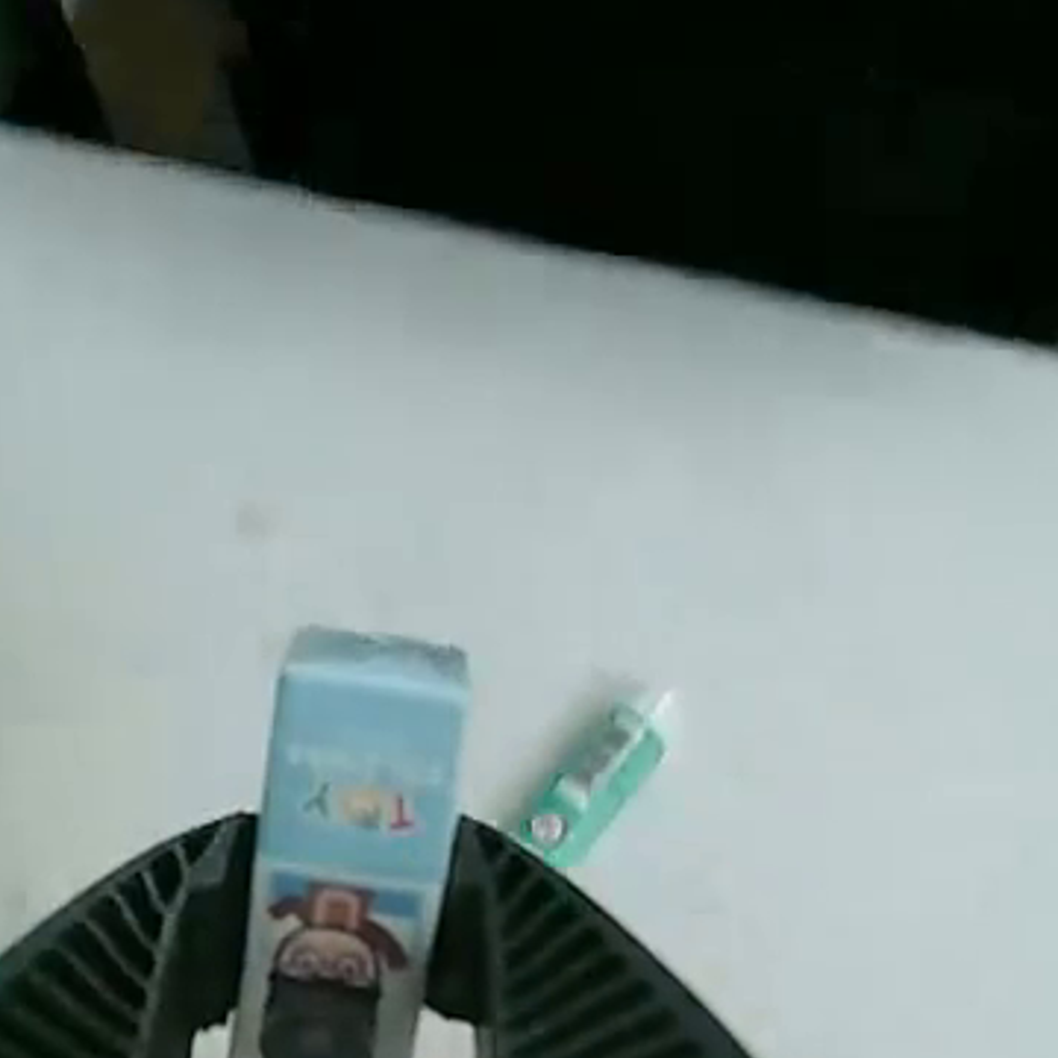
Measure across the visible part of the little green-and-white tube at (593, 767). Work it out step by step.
Physical span ≈ 2.4 cm
Edges: (564, 742), (629, 797)
Span in the image = sqrt((629 - 564)^2 + (797 - 742)^2) = 85 px
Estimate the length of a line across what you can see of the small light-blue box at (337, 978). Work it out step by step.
Physical span ≈ 1.7 cm
Edges: (246, 966), (421, 990)
Span in the image = sqrt((421 - 246)^2 + (990 - 966)^2) = 177 px
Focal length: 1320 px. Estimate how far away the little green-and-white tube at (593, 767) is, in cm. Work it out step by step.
Depth = focal length * physical span / span in the image = 1320 * 2.4 / 85 = 37.3 cm
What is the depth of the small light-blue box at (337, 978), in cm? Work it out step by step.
Depth = focal length * physical span / span in the image = 1320 * 1.7 / 177 = 12.7 cm
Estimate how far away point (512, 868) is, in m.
0.129
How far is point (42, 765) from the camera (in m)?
0.373
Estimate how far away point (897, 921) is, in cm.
35.0
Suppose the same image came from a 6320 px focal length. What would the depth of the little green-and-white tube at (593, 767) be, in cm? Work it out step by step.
Depth = focal length * physical span / span in the image = 6320 * 2.4 / 85 = 178.4 cm
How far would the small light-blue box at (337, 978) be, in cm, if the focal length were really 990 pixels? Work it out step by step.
Depth = focal length * physical span / span in the image = 990 * 1.7 / 177 = 9.5 cm
